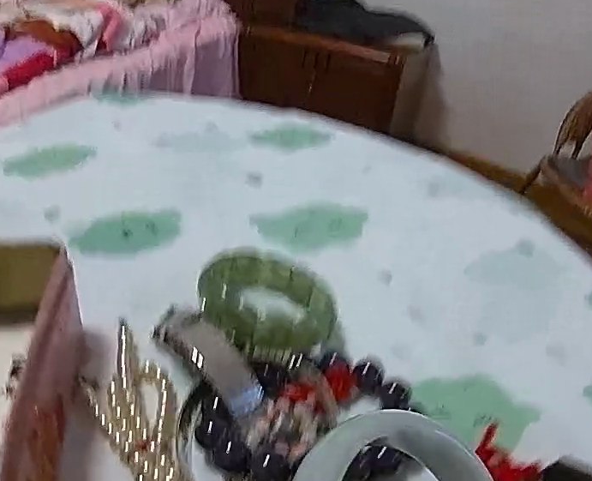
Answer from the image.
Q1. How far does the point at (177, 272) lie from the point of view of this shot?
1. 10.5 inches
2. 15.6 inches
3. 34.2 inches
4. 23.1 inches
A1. 1

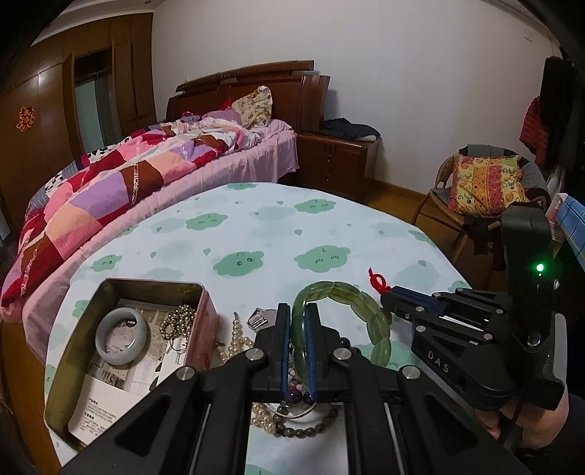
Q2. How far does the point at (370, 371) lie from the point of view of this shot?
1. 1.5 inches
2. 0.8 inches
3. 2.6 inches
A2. 3

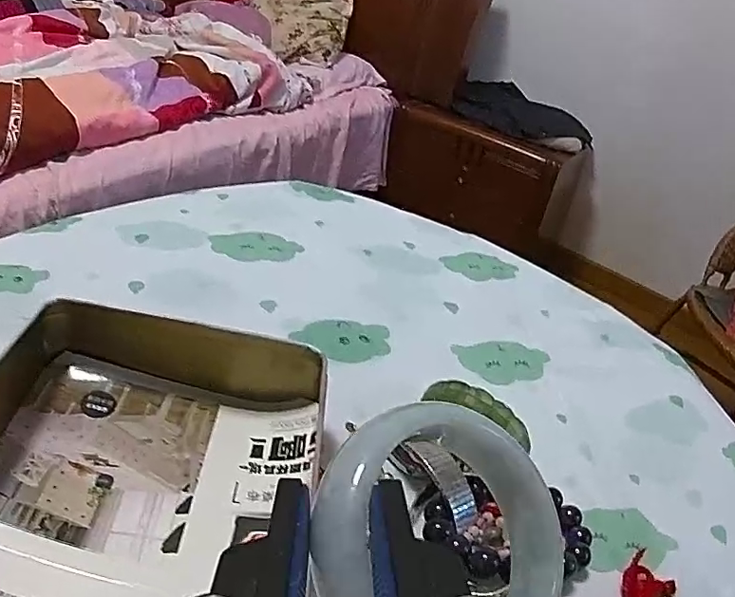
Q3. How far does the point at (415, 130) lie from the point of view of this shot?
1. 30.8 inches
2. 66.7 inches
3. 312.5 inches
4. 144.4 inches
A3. 2

